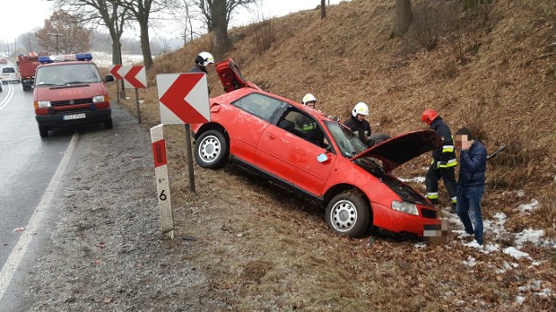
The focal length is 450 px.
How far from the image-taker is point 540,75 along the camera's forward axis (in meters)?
9.41

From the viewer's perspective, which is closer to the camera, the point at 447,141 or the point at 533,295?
the point at 533,295

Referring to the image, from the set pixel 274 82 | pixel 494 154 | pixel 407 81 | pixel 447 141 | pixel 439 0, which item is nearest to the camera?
pixel 447 141

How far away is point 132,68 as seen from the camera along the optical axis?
43.8 feet

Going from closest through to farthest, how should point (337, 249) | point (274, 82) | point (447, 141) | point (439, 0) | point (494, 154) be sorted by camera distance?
point (337, 249) → point (447, 141) → point (494, 154) → point (439, 0) → point (274, 82)

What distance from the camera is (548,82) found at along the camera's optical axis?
9118mm

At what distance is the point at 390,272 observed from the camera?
5079mm

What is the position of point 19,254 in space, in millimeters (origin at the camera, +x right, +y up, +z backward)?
(-2748, -1048, -5047)

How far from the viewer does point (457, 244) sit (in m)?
6.20

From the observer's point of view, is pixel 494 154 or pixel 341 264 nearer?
pixel 341 264

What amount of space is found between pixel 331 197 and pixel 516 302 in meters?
2.84

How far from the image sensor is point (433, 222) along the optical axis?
6.14 m

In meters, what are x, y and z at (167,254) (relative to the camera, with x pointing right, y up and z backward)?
(-1.16, -1.04, -4.89)

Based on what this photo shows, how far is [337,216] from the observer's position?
6.39 meters

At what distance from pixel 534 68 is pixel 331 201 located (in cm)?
648

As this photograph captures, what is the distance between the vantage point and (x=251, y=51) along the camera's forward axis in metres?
24.0

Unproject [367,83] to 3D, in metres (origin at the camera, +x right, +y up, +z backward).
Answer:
(2.77, 2.23, -13.82)

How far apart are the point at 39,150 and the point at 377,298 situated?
9.02 m

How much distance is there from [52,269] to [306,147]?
3652 millimetres

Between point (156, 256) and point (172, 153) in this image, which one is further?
point (172, 153)

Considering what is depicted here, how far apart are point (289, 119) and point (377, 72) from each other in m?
7.69

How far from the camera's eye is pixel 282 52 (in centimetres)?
2106

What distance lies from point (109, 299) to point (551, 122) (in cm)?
812
